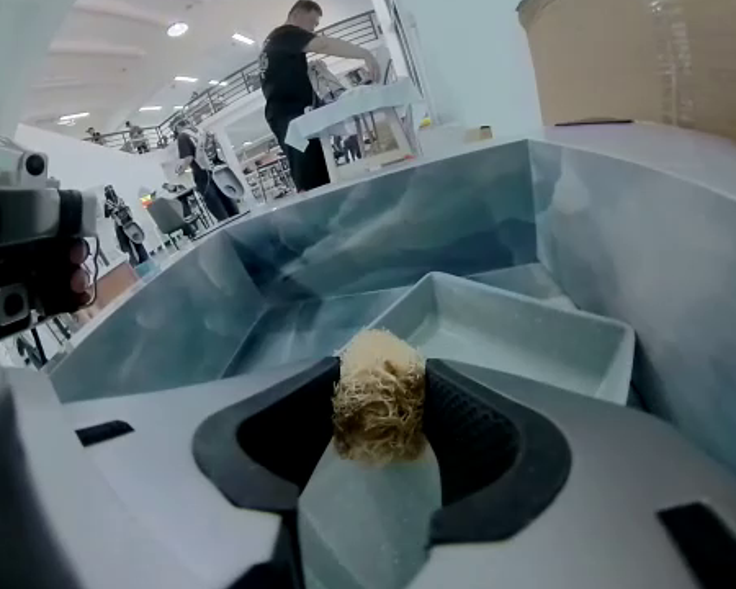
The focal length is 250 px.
Not the pixel distance, the real one: how far is the scrubber at pixel x=378, y=396 from the point at x=473, y=156? [inches] Answer in JSON.
=> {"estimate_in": 7.9}
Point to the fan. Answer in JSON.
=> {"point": null}
how far between the point at x=538, y=231 and the point at x=327, y=131
[inches] Answer in JSON.
=> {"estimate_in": 45.1}
